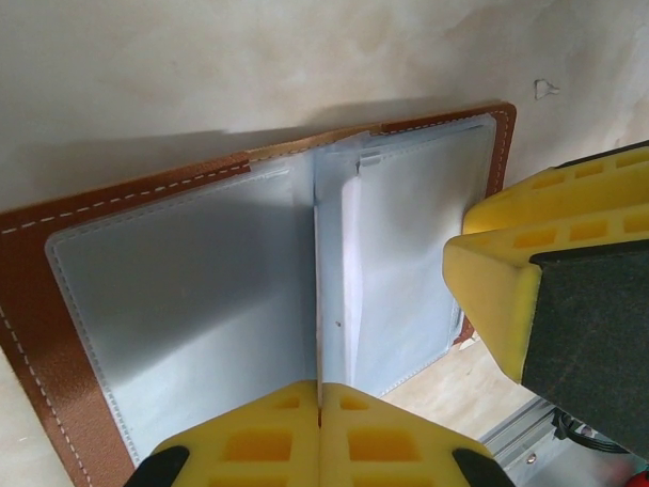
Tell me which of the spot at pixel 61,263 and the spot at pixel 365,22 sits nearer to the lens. spot at pixel 61,263
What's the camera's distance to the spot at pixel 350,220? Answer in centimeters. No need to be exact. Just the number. 11
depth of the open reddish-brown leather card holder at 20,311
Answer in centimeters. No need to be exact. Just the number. 8
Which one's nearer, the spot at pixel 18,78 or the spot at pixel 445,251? spot at pixel 18,78
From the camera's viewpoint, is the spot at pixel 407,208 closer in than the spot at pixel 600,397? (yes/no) No
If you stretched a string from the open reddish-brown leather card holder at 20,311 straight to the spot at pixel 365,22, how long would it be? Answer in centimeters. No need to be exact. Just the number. 10
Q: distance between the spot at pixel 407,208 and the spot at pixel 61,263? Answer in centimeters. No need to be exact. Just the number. 9
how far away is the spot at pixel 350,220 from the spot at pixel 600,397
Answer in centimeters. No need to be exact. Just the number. 7
